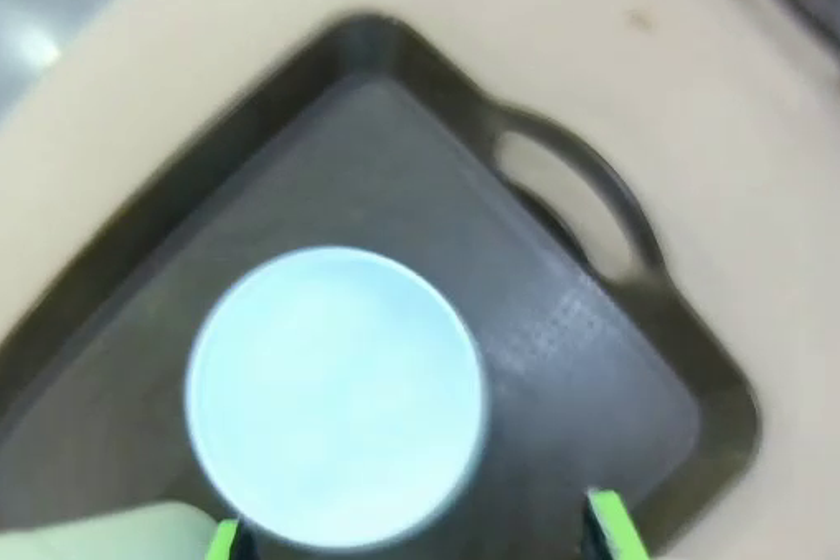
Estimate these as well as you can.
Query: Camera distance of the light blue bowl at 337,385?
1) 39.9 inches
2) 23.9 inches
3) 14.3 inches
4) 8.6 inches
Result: 4)
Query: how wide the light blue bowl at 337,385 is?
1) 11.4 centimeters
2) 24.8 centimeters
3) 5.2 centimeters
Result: 1)
